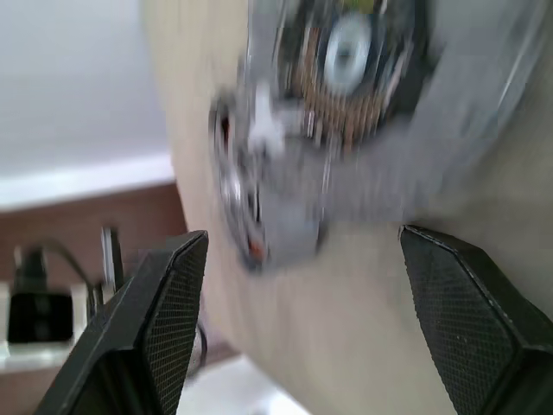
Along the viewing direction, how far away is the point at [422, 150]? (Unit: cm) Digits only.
7.7
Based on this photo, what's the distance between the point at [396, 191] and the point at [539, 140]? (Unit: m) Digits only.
0.032
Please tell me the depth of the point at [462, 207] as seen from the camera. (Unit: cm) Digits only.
8.3
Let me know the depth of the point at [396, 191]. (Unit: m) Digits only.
0.088
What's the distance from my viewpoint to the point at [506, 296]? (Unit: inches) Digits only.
2.5
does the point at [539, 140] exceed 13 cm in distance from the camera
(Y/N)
N
